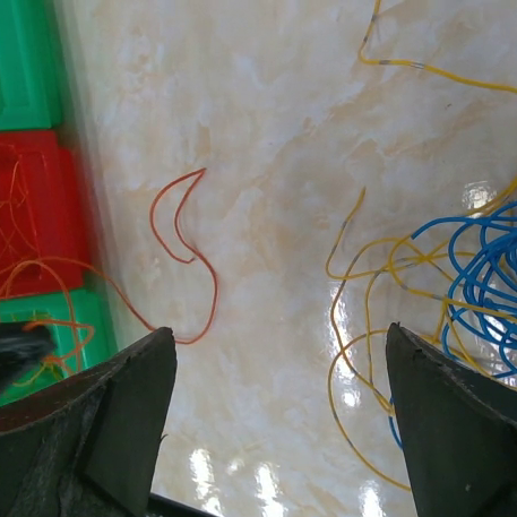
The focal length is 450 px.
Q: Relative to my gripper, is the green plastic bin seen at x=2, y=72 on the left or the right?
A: left
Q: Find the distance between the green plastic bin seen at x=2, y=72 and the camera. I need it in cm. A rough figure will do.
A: 31
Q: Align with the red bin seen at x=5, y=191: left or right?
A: left
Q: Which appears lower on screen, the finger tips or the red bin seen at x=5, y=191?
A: the finger tips
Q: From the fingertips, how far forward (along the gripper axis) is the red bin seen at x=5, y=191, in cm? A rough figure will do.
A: 26
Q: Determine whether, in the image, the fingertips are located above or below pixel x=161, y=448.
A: above
